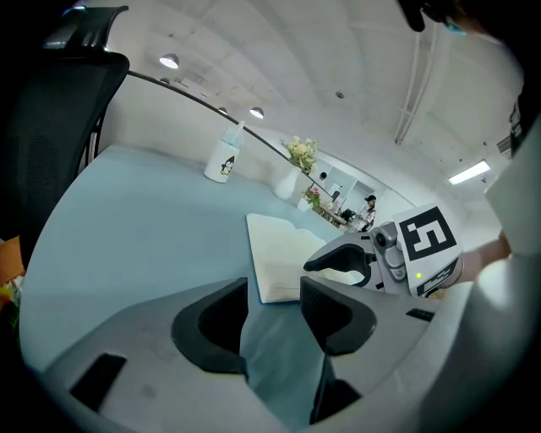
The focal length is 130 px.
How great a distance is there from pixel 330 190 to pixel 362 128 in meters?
2.22

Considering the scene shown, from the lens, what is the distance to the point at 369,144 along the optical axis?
9.238 feet

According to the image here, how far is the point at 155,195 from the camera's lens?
0.18m

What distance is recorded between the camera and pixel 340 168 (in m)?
3.88

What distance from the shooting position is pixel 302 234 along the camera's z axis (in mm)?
362

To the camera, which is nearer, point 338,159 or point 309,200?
point 309,200

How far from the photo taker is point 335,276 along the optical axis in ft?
0.81

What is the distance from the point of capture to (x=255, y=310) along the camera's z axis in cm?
11.8

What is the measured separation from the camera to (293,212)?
1.905ft

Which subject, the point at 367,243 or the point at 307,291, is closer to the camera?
the point at 307,291

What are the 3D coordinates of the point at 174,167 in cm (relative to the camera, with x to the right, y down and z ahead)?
(-29.3, -14.2, 31.0)

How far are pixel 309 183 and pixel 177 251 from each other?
5.029 feet

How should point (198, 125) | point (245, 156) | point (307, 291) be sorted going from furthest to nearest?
point (245, 156), point (198, 125), point (307, 291)

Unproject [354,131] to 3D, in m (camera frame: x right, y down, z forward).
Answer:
(2.393, -2.492, 2.988)

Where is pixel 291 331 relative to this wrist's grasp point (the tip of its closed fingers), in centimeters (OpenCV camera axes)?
(1.2, 7.5, 0.3)

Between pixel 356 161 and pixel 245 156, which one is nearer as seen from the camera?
pixel 245 156

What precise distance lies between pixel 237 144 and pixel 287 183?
0.38 meters

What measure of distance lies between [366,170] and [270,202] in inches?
147.31

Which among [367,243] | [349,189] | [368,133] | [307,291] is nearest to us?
[307,291]

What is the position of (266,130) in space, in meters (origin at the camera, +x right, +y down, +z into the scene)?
(-0.274, -3.445, 4.598)

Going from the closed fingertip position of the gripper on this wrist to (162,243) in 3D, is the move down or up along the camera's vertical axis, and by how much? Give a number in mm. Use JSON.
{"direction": "up", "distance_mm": 21}

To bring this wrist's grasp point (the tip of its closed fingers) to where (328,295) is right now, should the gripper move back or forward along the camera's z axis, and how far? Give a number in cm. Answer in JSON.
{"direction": "back", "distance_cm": 4.0}

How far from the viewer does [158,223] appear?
5.50 inches

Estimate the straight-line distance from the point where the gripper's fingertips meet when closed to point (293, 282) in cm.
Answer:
8.7

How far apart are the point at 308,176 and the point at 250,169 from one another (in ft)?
2.70

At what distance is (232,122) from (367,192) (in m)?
4.29

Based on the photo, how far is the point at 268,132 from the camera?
4.57 m
